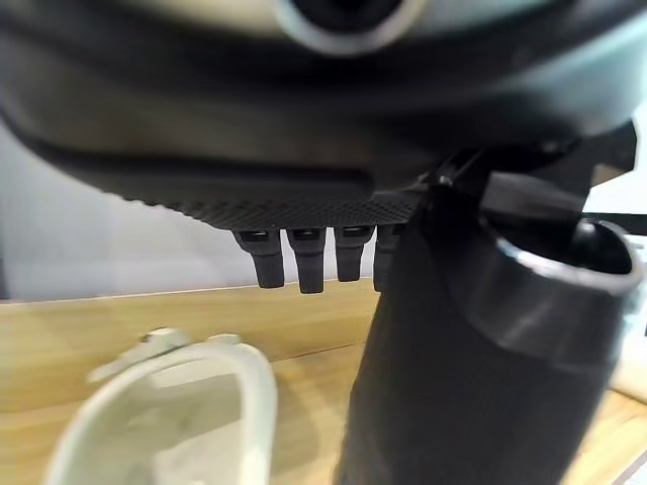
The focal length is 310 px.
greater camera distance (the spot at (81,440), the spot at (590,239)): The spot at (81,440)
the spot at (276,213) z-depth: 3.4 in
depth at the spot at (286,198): 2.8 in
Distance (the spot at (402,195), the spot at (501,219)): 0.9 in
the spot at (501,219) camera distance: 2.5 in
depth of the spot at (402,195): 2.9 in
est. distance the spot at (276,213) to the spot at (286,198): 0.6 in
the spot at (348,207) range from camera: 3.3 in
